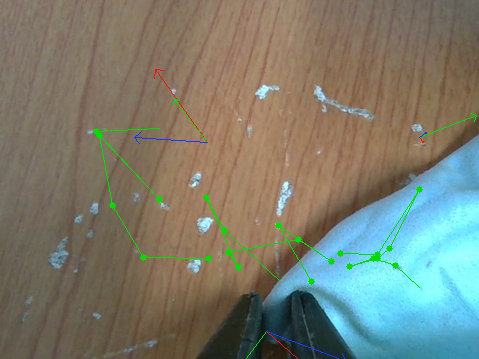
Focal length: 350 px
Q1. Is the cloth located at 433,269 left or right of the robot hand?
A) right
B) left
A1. A

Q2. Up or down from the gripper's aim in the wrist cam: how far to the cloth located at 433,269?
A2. 1.6 cm up

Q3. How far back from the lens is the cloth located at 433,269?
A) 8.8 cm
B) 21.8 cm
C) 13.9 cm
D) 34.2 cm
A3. A

